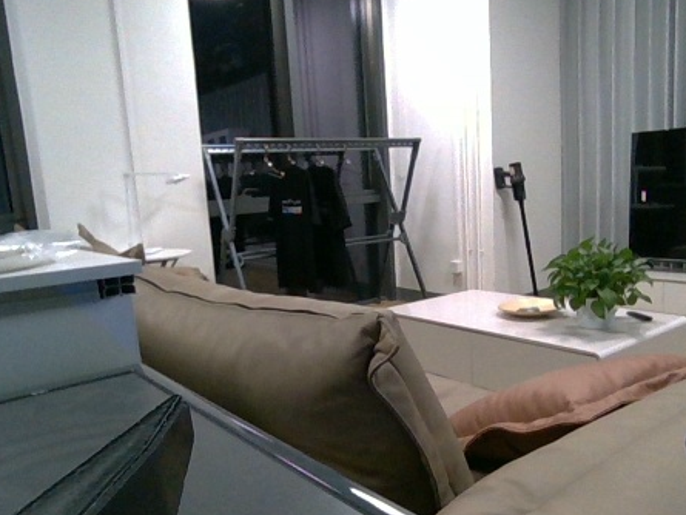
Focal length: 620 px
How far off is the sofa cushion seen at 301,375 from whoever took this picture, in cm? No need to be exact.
That's 70 cm.
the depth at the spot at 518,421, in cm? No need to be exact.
Roughly 98 cm.
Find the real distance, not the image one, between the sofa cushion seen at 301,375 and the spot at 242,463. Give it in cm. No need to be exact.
About 29 cm apart.
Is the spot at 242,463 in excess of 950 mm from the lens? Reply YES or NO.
NO.
